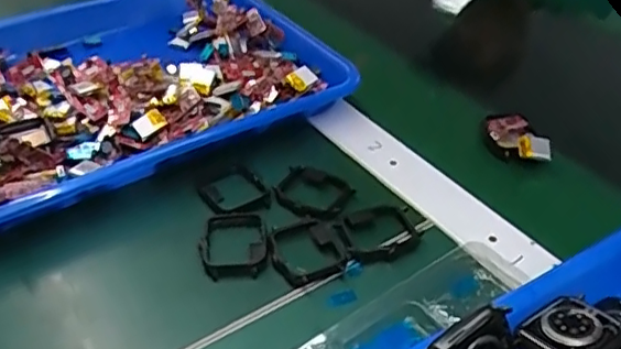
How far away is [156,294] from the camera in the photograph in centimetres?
35.1

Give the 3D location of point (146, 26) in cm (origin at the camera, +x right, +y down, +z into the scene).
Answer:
(-15.4, -13.9, 61.0)

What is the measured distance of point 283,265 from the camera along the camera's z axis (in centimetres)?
35.8

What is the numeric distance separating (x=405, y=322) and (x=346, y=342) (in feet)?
0.122

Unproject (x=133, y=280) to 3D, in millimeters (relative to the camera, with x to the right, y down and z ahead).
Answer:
(-98, 58, 357)

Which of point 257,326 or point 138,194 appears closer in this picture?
point 257,326

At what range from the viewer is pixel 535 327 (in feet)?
0.948

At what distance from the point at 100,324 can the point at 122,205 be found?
0.096 meters

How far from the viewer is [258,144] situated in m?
0.439

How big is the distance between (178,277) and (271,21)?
0.907 ft

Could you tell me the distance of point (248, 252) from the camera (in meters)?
0.369

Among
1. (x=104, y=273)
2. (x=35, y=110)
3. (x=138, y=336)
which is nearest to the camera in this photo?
(x=138, y=336)

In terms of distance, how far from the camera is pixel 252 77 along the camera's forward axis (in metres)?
0.470

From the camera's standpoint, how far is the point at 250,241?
0.378 m

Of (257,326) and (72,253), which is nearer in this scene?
(257,326)

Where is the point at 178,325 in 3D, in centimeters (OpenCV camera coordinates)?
(-6.8, 7.8, 33.5)

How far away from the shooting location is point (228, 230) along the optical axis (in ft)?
1.269

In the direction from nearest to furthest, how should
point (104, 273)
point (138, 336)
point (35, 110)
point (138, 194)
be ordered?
1. point (138, 336)
2. point (104, 273)
3. point (138, 194)
4. point (35, 110)

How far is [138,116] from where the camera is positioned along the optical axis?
0.440 m

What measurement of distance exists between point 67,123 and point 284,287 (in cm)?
21.0

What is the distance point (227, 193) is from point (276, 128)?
6.1 cm

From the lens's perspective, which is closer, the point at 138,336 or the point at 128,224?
the point at 138,336

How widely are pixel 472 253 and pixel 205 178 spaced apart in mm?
176
